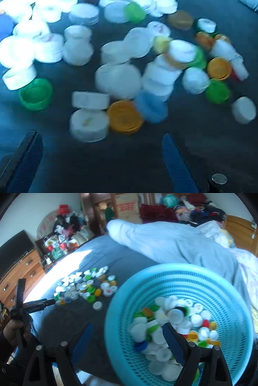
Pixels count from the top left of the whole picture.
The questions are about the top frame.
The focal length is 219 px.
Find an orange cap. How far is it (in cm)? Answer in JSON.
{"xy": [125, 117], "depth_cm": 17.0}
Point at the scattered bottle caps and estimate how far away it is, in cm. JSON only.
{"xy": [111, 49], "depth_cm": 21.3}
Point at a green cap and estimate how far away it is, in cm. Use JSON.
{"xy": [36, 93], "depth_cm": 17.8}
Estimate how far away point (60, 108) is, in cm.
17.9
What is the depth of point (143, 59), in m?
0.225
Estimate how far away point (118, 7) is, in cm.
28.0
